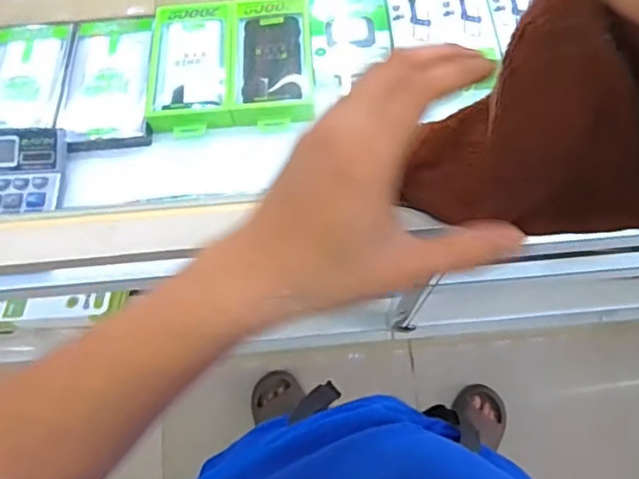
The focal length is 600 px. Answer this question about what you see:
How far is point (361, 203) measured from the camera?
27.0 centimetres

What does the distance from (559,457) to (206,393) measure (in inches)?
34.80

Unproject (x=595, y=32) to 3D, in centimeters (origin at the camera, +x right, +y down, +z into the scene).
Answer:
(11.9, -9.0, 24.4)

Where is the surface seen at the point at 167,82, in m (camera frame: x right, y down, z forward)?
(-0.184, -0.195, 0.725)

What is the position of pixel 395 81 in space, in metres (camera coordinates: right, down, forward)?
(0.036, -0.077, 0.278)

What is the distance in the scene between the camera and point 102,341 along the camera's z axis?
0.34 meters

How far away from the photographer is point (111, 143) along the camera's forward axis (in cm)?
71.0

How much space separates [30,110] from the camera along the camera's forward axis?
738 mm

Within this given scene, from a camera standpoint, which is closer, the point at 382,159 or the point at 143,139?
the point at 382,159

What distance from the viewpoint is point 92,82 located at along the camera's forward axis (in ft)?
2.46

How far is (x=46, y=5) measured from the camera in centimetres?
80.3

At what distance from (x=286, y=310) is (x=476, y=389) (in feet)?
3.90

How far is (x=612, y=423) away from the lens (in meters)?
1.41

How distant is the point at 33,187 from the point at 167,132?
15.6 centimetres

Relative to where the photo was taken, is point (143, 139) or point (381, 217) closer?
point (381, 217)

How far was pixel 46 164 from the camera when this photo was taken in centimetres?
68.8

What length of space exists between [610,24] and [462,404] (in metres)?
1.24

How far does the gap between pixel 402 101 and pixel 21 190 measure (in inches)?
21.56

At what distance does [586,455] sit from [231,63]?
125.6 cm

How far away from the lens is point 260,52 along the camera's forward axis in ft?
2.42
